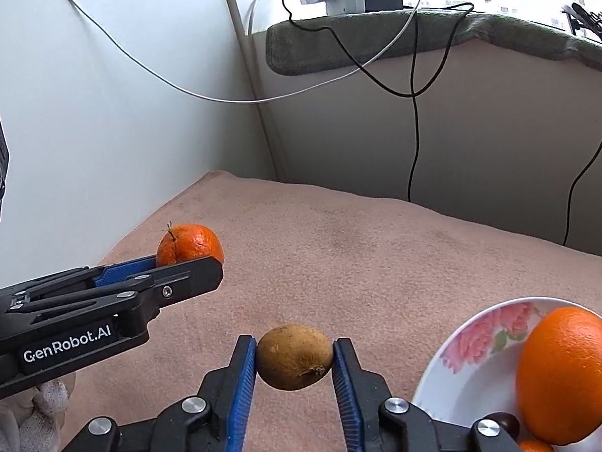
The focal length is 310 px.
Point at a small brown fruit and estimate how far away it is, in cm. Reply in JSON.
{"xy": [295, 355], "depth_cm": 10.5}
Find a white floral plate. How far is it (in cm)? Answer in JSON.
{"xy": [467, 382], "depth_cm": 14.7}
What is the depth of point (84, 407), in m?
0.198
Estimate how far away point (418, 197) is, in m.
0.419
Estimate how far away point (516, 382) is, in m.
0.127
